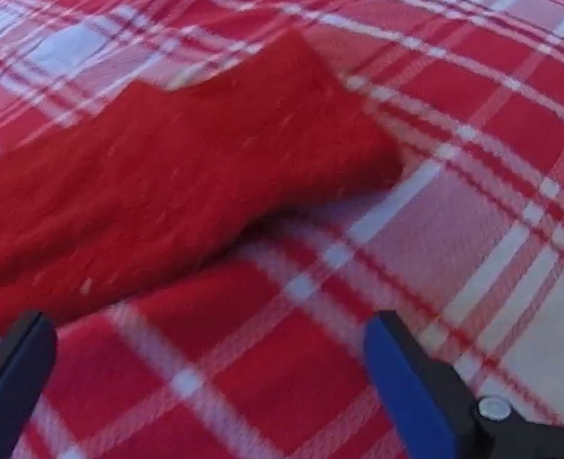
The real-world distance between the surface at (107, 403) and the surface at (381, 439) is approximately 3.2 in.
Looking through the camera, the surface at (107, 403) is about 4.9 in away.
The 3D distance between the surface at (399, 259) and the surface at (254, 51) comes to 5.4 in.
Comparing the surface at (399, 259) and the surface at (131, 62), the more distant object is the surface at (131, 62).
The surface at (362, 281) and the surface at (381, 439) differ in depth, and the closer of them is the surface at (381, 439).
